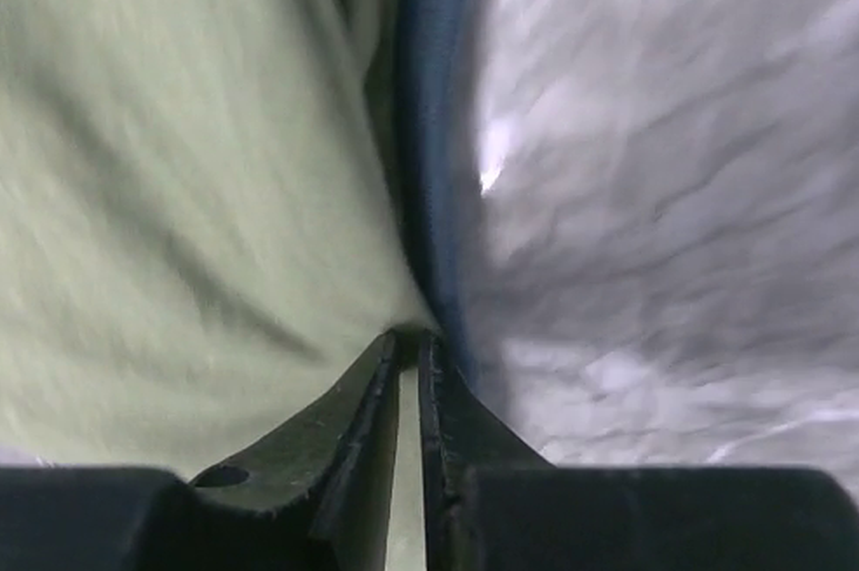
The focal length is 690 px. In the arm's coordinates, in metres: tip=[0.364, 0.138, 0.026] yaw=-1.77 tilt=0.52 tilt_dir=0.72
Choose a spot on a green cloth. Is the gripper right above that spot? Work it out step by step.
Green cloth: at (129, 241)
Where the gripper would land: (432, 318)
Offset right in the picture ~ -0.074 m
Offset up in the picture ~ 0.012 m
Picture right, in the arm's axes = (cos(yaw), sin(yaw)) = (cos(-1.77), sin(-1.77)) = (-0.198, -0.980)
Picture up, in the arm's axes = (-sin(yaw), cos(yaw)) = (0.980, -0.198)
Move = offset right * picture right + offset up * picture up = -0.074 * (-0.198, -0.980) + 0.012 * (0.980, -0.198) = (0.026, 0.070) m
Target = tip + move = (0.364, 0.138) + (0.026, 0.070) = (0.390, 0.208) m
Distance to move = sqrt(0.026**2 + 0.070**2) = 0.075 m
Lined up (within 0.02 m)? 0.075 >= 0.02, so no
